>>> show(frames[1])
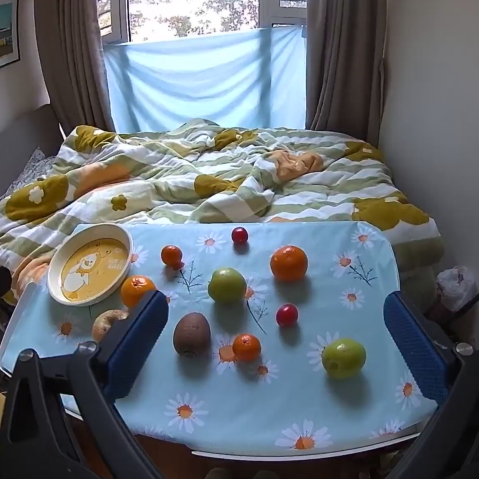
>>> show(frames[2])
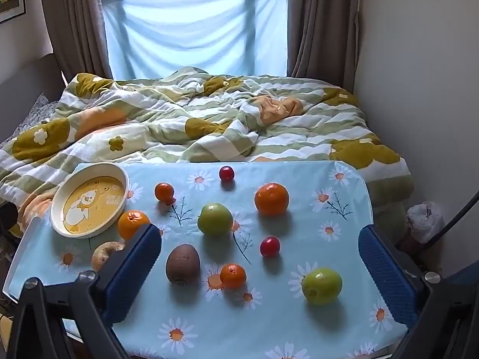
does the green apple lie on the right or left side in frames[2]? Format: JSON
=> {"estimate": "right"}
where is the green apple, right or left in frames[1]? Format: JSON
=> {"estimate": "right"}
